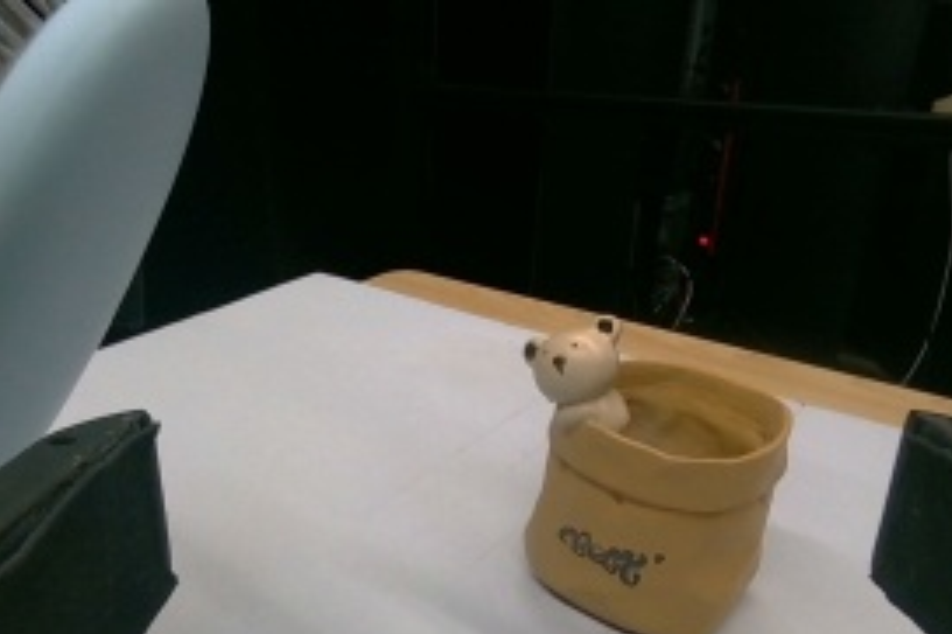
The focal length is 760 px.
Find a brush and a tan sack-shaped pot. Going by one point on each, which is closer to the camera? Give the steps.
Brush: at (8, 250), depth ≈ 10.5 cm
Tan sack-shaped pot: at (645, 527), depth ≈ 24.1 cm
Compare the depths: 10.5 < 24.1
Closer to the camera: brush
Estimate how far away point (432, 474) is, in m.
0.361
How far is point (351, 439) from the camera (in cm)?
39.1
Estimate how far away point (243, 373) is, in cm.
46.2
